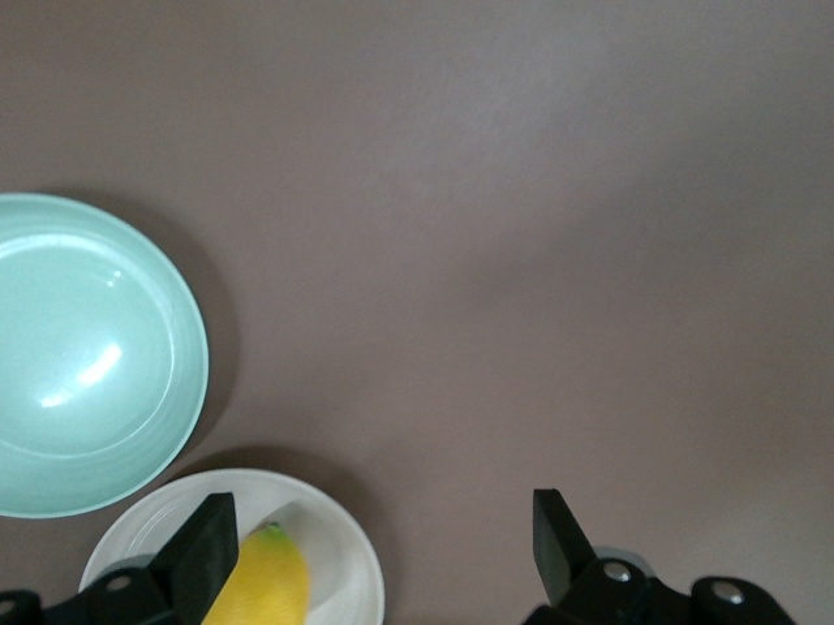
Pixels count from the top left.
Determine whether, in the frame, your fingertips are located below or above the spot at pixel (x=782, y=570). Above.
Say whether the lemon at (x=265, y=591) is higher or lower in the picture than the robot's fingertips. Lower.
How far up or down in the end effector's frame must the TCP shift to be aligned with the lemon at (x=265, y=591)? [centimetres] 11.0cm down.
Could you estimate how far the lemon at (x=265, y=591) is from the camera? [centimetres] 28.2cm.
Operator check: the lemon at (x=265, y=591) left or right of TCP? Left.
